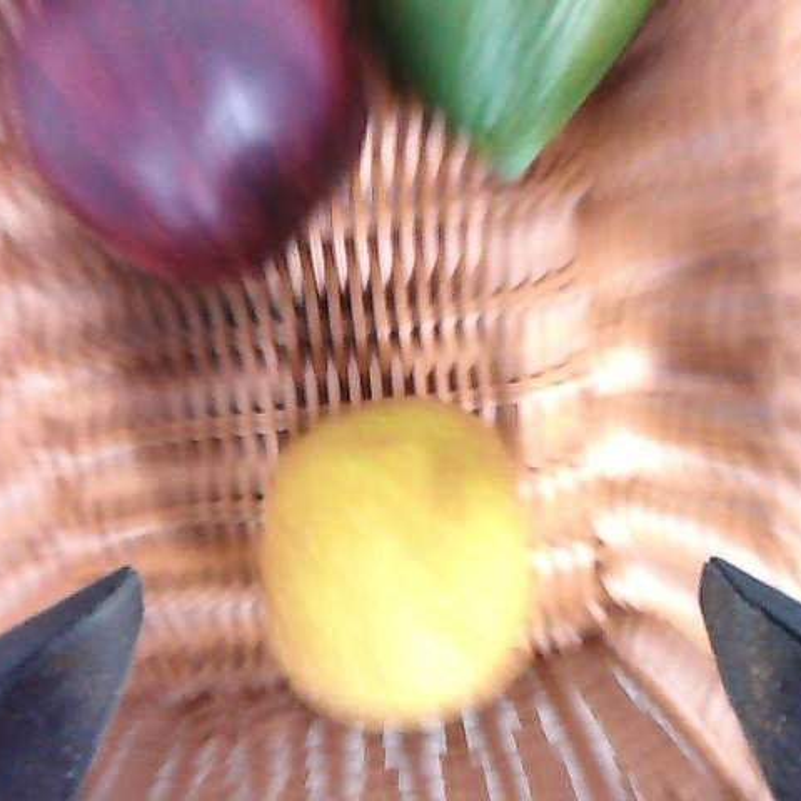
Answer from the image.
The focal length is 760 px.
(1) Along the approach vector, what's the offset from the TCP to the golden fruit?
Solution: About 1.6 cm, forward only.
(2) How far across, left or right, is the dark red fruit at (x=187, y=125) from the jaws?
Solution: From here, 3.6 cm to the left.
(3) Is the green fruit at (x=504, y=57) on the gripper's line, within 4 cm?
Solution: no
(4) What's the sideways correction so the jaws line up with the golden fruit?
Solution: That's 0.6 cm to the left.
(5) Give the along-axis distance from the fingertip plane to the green fruit at (x=504, y=57).
Solution: 2.9 cm in the pointing direction.
